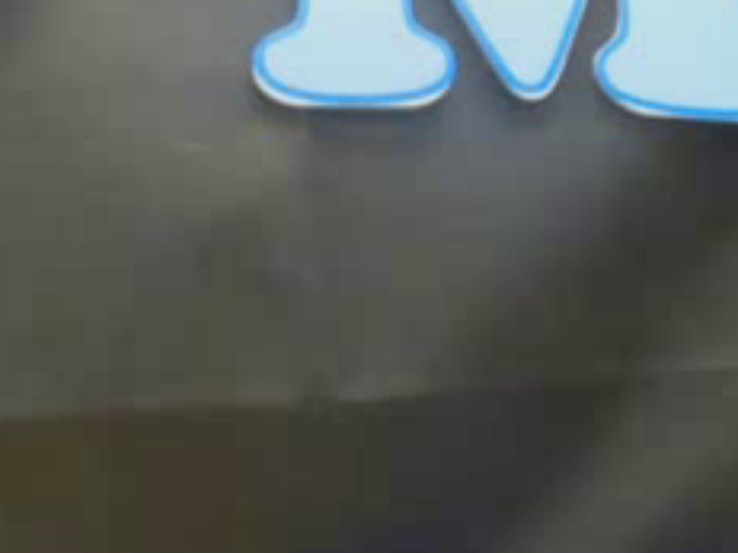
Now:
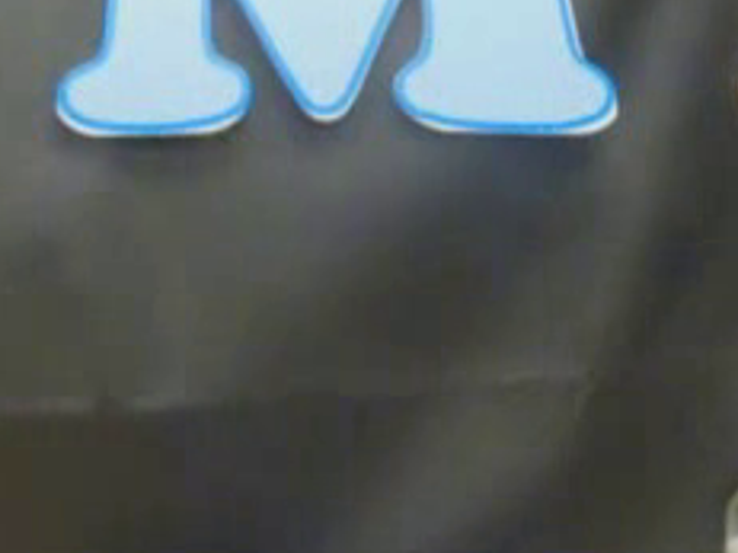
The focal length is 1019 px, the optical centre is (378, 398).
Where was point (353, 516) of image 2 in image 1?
[540, 512]
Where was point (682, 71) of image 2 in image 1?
out of view
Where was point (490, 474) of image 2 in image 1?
[681, 467]
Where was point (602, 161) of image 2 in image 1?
out of view
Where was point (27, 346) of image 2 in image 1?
[222, 331]
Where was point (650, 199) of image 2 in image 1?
out of view
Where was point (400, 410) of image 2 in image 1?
[603, 400]
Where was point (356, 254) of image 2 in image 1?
[560, 238]
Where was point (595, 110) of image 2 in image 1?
out of view
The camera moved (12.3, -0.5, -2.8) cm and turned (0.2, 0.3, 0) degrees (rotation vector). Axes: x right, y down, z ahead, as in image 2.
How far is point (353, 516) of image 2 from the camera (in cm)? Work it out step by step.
Same point in image 1: (540, 512)
Lens distortion: too large to triangulate
Estimated depth ≈ 64.8 cm
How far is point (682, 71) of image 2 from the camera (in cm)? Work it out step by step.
Same point in image 1: out of view, so can't triangulate
Estimated depth ≈ 70.9 cm
